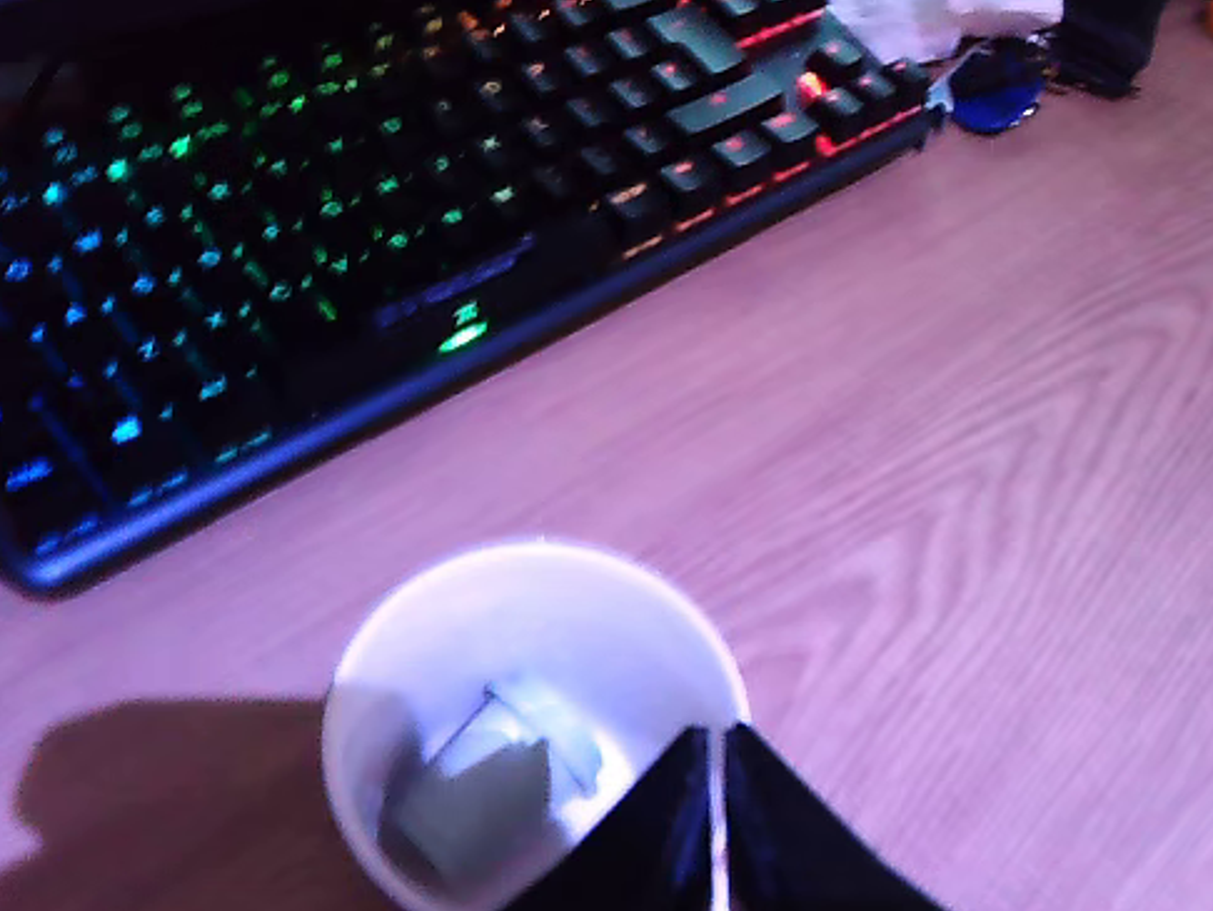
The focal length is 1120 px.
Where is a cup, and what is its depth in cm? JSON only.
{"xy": [570, 615], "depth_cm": 25.0}
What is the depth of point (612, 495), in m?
0.342
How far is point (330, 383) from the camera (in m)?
0.307
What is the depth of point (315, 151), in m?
0.336
